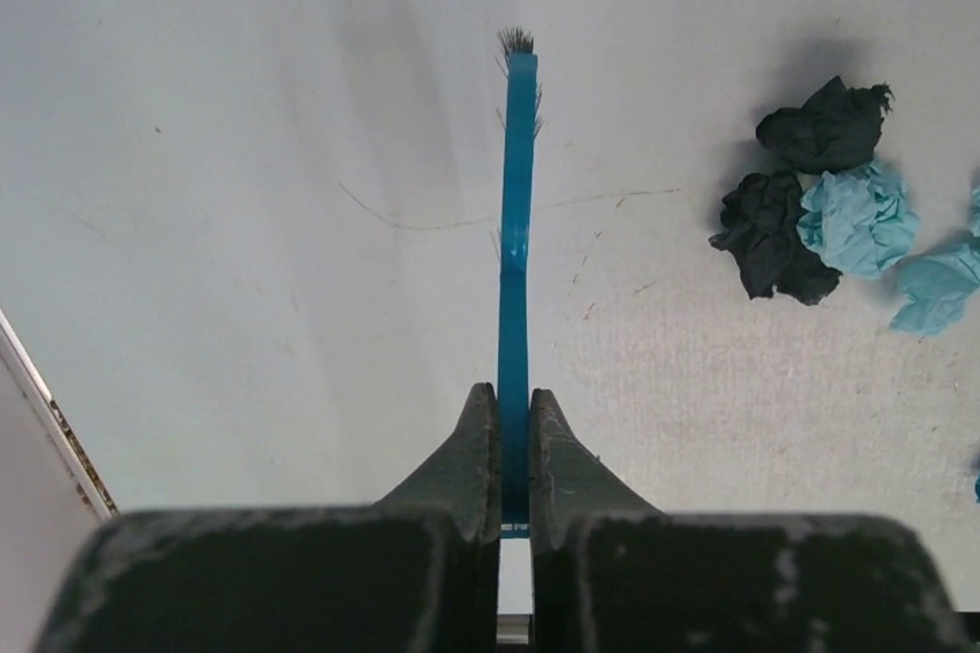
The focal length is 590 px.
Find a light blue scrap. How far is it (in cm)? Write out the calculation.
Position in the image: (860, 223)
Endpoints: (822, 260), (899, 177)
Apparent size = √((899 - 822)² + (260 - 177)²) = 113 px
True size ≈ 5.1 cm
Distance from the camera = focal length · true size / apparent size = 590 · 5.1 / 113 = 26.6 cm
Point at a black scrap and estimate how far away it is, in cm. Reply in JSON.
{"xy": [780, 265], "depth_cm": 27.7}
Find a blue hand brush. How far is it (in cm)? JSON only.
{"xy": [516, 468], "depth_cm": 9.5}
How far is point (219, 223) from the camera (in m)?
0.31
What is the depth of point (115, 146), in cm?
29.4
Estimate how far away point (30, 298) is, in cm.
34.3
